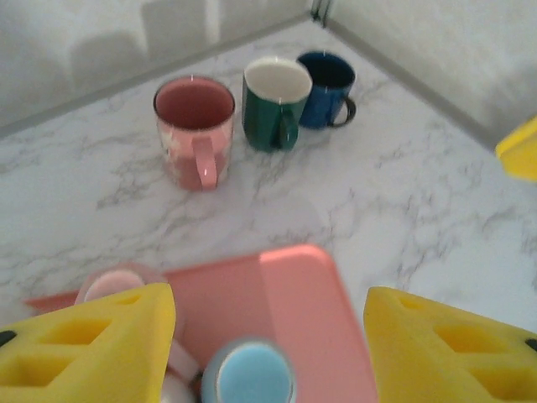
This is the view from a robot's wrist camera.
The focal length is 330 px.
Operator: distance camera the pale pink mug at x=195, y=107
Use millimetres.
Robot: 389 mm
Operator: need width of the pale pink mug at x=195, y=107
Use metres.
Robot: 0.078 m
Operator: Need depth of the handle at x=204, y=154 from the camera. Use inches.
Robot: 12.9 in
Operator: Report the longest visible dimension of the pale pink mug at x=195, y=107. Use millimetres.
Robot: 137 mm
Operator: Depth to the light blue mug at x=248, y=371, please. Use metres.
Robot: 0.236 m
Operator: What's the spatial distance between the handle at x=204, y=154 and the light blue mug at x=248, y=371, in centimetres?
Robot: 19.9 cm
